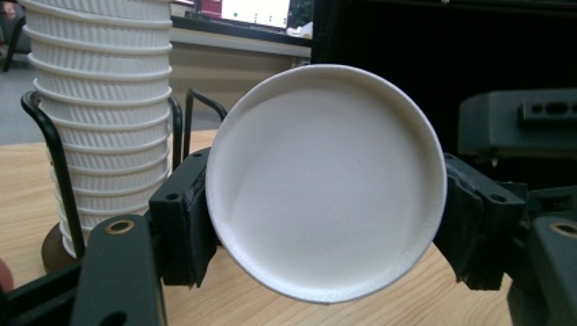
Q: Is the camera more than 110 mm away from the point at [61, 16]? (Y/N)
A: Y
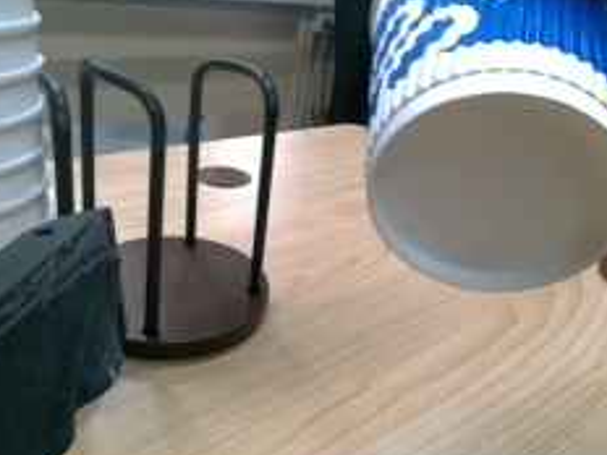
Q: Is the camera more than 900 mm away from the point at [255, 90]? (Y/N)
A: Y
